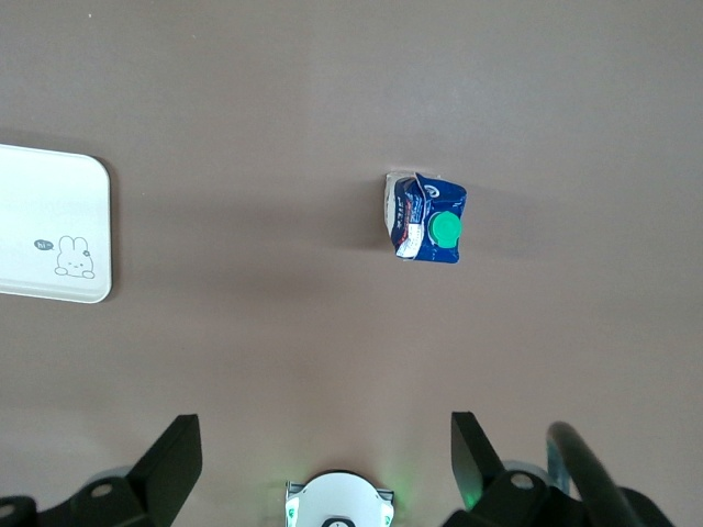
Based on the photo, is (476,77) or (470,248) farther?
(470,248)

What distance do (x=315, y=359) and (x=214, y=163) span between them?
1.084 feet

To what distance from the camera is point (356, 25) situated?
543 millimetres

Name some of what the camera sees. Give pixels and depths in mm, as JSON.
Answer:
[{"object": "milk", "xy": [428, 225], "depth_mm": 410}, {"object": "tray", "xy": [55, 210], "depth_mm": 608}]

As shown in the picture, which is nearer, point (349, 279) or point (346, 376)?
point (349, 279)

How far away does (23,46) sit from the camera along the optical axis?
1.823 feet

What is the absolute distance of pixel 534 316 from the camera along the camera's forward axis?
64.6 cm

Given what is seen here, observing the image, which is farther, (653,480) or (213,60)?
(653,480)

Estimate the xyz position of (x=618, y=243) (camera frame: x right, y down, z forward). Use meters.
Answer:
(0.386, -0.032, 0.614)

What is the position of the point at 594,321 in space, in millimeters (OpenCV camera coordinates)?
(369, 86, 647)

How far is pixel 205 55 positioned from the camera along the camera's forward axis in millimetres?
555

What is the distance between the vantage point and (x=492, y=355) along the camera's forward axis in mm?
664

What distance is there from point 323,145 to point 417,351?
34.2cm

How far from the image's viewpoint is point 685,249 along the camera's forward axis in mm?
615

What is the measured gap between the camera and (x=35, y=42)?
554mm

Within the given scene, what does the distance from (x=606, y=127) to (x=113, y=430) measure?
89.6 centimetres

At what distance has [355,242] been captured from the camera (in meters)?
0.62

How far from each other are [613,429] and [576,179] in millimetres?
425
